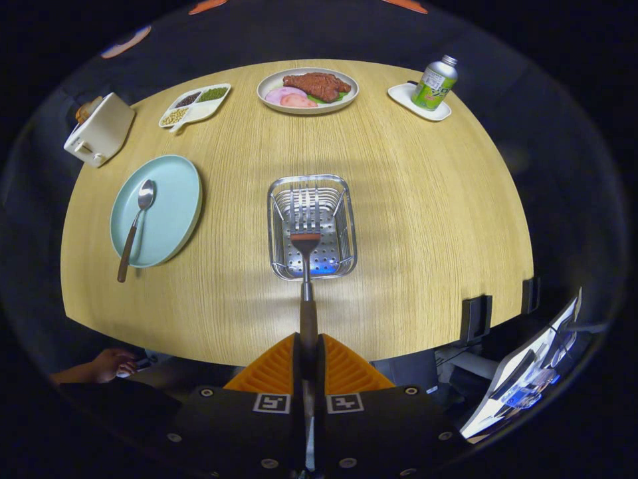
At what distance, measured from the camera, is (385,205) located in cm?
29.9

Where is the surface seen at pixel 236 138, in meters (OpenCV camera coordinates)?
(-0.138, -0.201, 0.317)

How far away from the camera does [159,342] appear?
0.245 m

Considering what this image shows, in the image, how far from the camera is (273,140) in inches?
12.44

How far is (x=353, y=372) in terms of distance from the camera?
8.7 centimetres

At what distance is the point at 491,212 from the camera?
304 mm

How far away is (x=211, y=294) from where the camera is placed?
0.873ft

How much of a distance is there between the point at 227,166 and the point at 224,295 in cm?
22.3

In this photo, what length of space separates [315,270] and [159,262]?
0.221 metres

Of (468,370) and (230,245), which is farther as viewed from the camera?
(468,370)

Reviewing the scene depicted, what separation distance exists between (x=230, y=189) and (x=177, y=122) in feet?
0.804

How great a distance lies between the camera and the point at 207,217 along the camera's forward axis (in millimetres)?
288

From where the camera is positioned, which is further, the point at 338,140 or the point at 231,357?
the point at 338,140

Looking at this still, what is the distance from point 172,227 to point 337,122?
1.096 ft

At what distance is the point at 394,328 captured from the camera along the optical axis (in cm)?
26.8

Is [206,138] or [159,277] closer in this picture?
[159,277]

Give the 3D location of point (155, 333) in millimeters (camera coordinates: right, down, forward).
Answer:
(-265, 173, 248)
